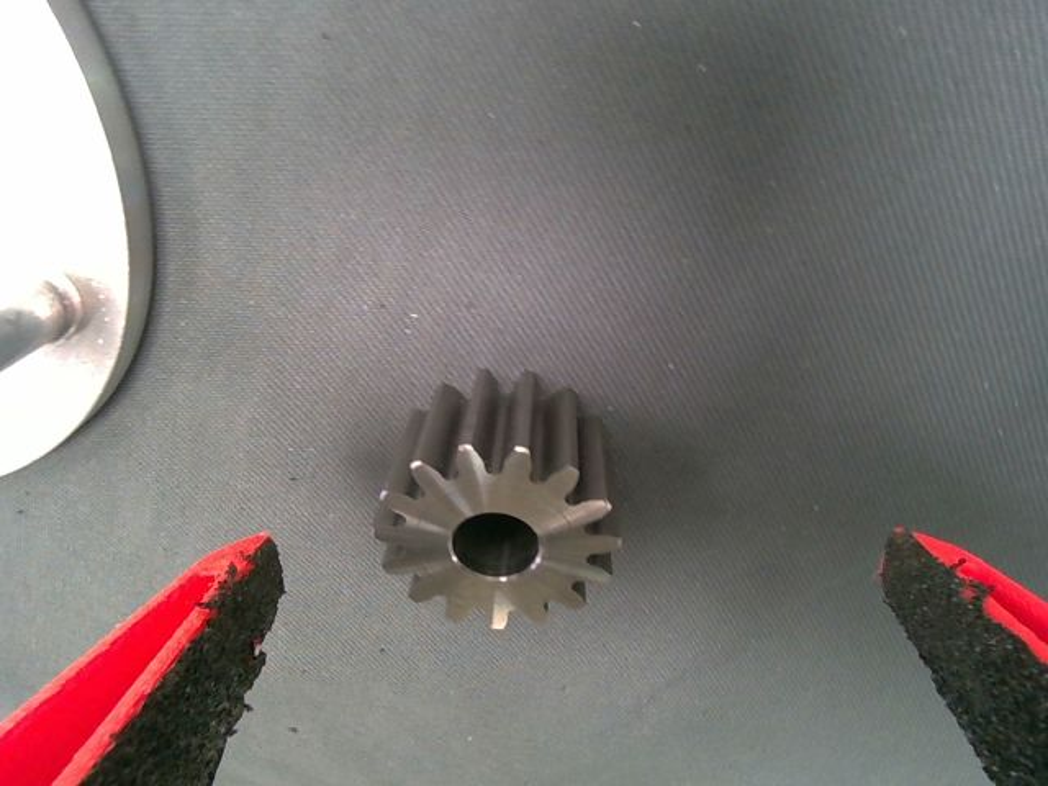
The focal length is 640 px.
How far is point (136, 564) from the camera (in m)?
0.147
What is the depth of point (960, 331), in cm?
11.0
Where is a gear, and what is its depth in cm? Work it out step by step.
Position in the image: (496, 541)
Edge pixels: (377, 518), (605, 480)
Size in pixels = sqrt((605 - 377)^2 + (518 - 480)^2) = 231 px
Physical size: about 3.9 cm
Distance from the camera = focal length * physical size / size in pixels = 640 * 3.9 / 231 = 10.8 cm
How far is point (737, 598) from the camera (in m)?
0.145
